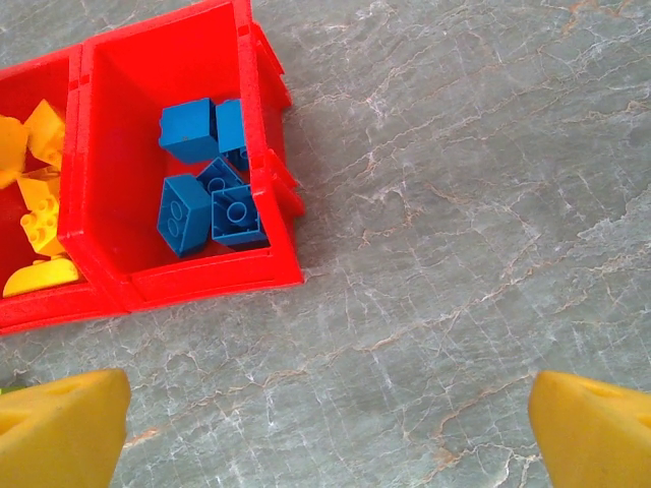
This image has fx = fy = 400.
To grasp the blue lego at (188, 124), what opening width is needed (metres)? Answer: 0.041 metres
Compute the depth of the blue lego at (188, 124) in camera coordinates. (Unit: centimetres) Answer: 28.2 centimetres
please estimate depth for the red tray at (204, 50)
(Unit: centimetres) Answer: 26.8 centimetres
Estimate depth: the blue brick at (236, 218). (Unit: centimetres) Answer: 25.0 centimetres
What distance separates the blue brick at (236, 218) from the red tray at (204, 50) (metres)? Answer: 0.119 metres
